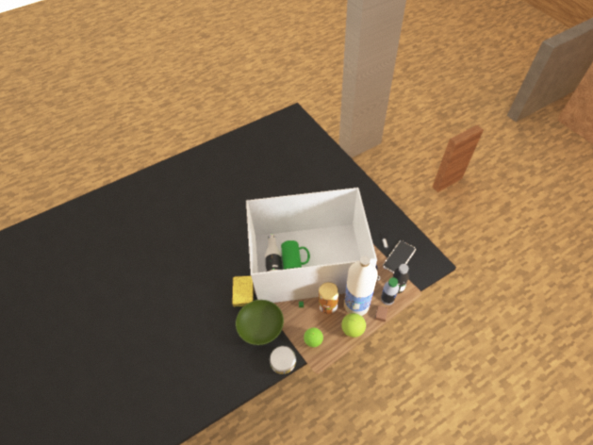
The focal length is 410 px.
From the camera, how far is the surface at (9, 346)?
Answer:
4.6 ft.
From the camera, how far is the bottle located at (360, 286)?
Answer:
4.0 ft.
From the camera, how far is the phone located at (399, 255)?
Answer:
5.0 ft.
